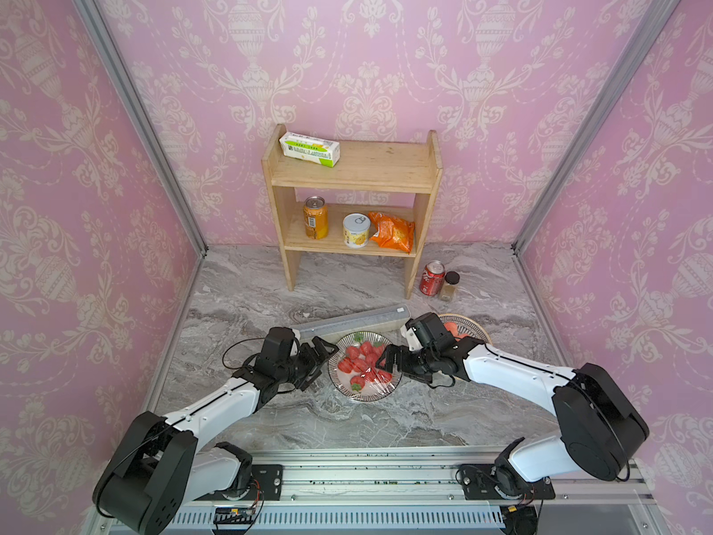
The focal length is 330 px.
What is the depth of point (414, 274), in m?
0.98
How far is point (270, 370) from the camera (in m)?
0.68
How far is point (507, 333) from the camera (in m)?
1.00
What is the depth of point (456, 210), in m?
1.14
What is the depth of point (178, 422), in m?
0.47
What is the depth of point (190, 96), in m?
0.86
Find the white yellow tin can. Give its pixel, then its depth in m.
(356, 226), 0.904 m
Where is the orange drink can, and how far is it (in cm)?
(315, 208), 87.4 cm
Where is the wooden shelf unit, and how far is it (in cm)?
(416, 170), 80.2 cm
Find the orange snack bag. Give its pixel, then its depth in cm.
(392, 232), 90.3 cm
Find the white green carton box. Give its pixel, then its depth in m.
(326, 151), 0.776 m
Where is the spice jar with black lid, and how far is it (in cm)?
(452, 277), 101.1 cm
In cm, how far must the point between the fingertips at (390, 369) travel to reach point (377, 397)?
7.9
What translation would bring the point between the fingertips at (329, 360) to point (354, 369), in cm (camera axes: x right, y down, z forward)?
6.8, 3.4, 3.3
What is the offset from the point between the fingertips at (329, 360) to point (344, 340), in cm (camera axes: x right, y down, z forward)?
4.0, -3.8, 8.0
